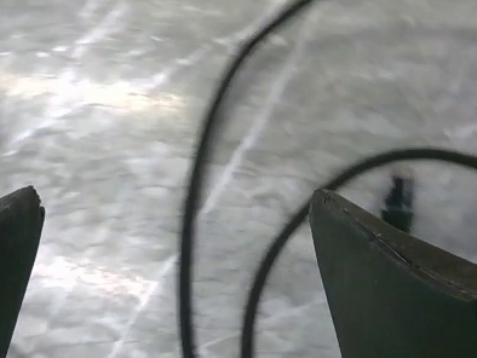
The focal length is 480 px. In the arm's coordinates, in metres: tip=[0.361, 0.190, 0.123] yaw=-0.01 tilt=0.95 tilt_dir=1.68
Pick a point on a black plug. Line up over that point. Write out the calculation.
Black plug: at (397, 202)
Where the gripper would land: (215, 189)
Offset right in the picture ≈ 0.093 m
Offset up in the picture ≈ -0.006 m
Picture right, in the arm's axes = (cos(yaw), sin(yaw)) = (cos(-0.01), sin(-0.01)) = (1.000, -0.010)
Picture up, in the arm's axes = (-sin(yaw), cos(yaw)) = (0.010, 1.000)
Move = offset right · picture right + offset up · picture up = 0.093 · (1.000, -0.010) + (-0.006) · (0.010, 1.000) = (0.093, -0.007) m
New position = tip + move = (0.361, 0.190) + (0.093, -0.007) = (0.454, 0.183) m
Distance to move = √(0.093² + (-0.007)²) = 0.093 m
Lined up before moving (within 0.02 m)? 0.093 ≥ 0.02, so no
